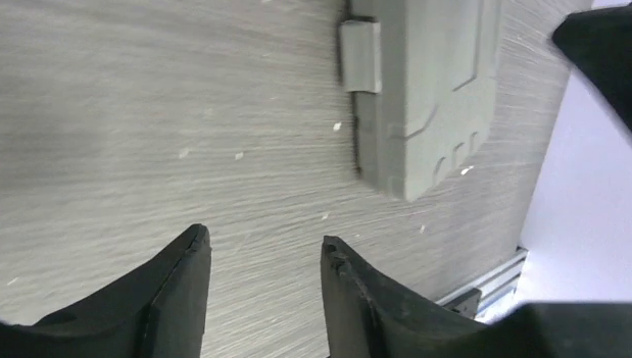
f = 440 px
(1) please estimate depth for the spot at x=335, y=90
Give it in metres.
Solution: 0.276 m.
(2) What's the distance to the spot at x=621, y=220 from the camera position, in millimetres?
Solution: 681 mm.
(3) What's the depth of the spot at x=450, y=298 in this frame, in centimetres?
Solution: 55.4 cm.
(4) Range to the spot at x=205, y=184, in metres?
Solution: 0.219 m.
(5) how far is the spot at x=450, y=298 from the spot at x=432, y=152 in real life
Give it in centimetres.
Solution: 31.7 cm.
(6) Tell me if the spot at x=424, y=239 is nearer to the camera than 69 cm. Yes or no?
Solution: Yes.
